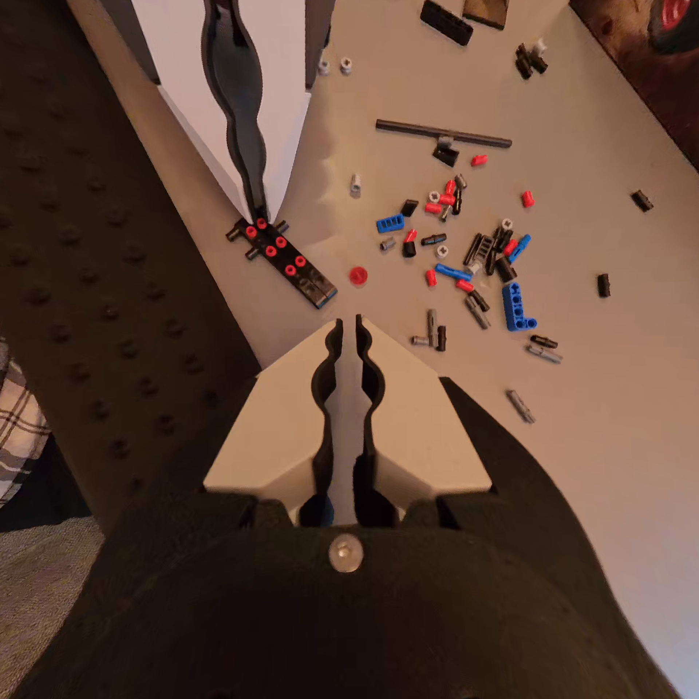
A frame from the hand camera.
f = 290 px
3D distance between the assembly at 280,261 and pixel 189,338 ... 3 inches.
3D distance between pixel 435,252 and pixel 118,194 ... 7 inches.
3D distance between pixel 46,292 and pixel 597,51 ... 16 inches.
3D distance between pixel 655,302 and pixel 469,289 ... 6 inches.
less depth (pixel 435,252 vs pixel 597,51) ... Pixel 435,252.
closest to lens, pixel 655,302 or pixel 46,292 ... Pixel 46,292.
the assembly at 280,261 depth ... 7 inches.
